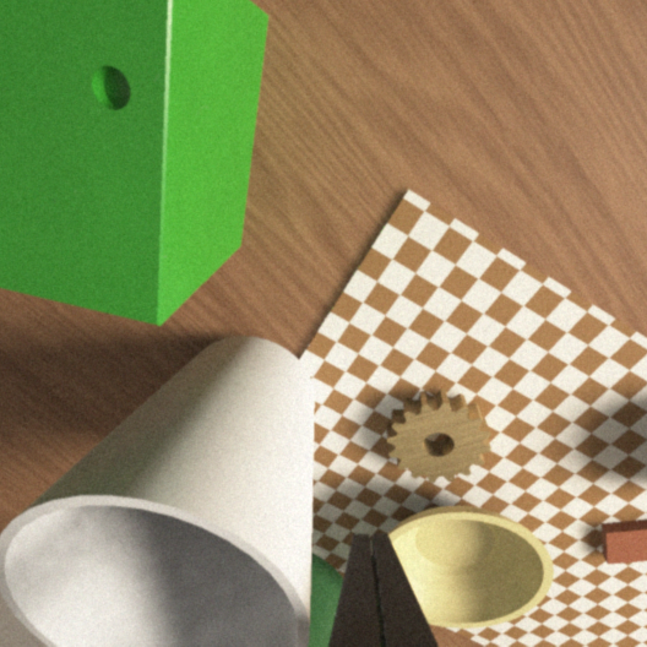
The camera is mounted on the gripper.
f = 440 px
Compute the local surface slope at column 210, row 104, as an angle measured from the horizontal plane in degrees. Around 90°.
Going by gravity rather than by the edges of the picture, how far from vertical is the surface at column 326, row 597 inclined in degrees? Around 1°.
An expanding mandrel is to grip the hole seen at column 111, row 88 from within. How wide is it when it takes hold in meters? Around 0.008 metres.
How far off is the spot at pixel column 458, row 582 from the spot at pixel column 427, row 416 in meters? Around 0.112 metres.
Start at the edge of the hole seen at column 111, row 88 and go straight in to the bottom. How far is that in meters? Around 0.004 metres.
